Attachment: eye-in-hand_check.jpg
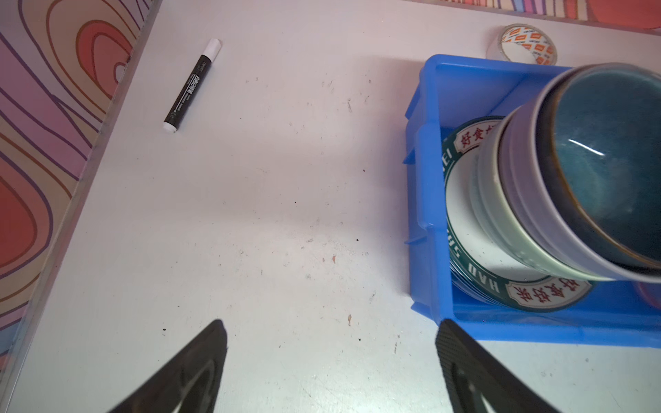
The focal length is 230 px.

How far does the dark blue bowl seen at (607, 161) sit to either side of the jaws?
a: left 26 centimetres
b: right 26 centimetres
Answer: b: right 26 centimetres
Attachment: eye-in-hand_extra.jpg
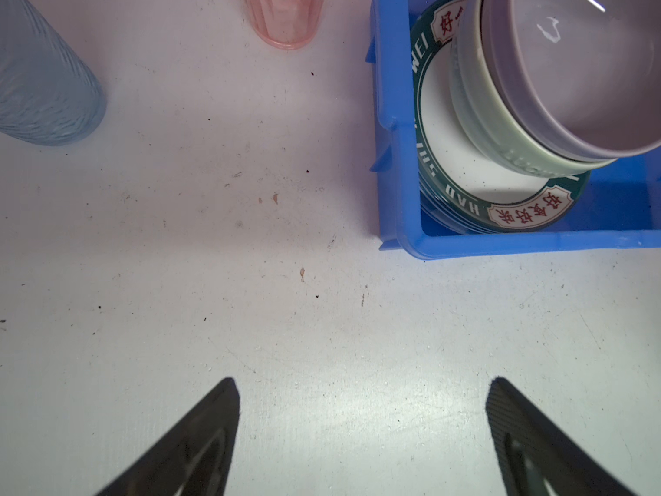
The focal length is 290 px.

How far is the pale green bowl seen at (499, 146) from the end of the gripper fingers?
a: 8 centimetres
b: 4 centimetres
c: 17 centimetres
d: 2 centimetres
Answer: c: 17 centimetres
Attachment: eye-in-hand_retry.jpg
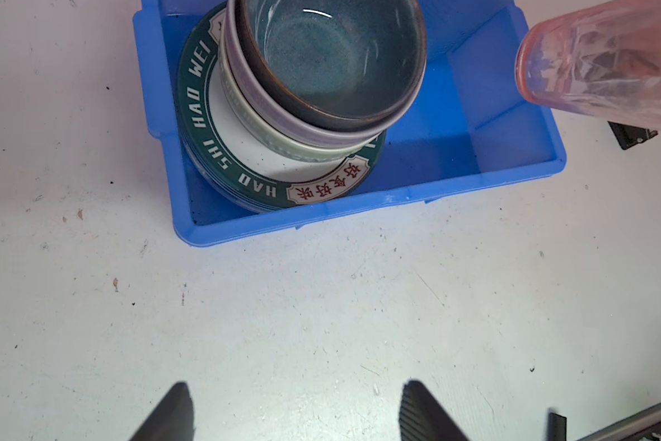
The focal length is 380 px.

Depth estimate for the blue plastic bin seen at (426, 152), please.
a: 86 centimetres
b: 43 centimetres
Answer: b: 43 centimetres
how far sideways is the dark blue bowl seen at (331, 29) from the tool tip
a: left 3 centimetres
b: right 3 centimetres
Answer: b: right 3 centimetres
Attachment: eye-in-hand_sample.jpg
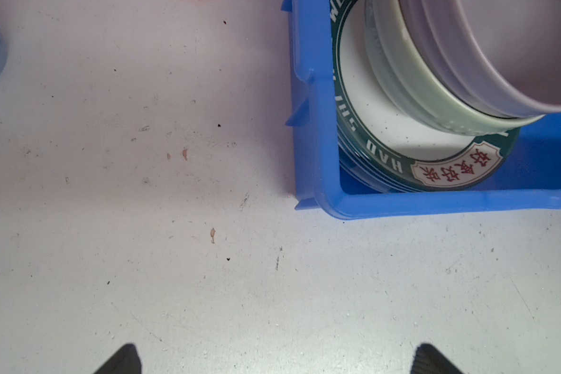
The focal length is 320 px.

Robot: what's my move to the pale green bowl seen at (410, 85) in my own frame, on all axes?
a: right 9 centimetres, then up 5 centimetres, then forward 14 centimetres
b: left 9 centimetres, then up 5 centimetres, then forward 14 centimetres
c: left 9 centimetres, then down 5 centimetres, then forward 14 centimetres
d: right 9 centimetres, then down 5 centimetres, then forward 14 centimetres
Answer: a: right 9 centimetres, then up 5 centimetres, then forward 14 centimetres
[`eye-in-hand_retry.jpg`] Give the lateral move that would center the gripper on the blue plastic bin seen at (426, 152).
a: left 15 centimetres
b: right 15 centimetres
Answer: b: right 15 centimetres
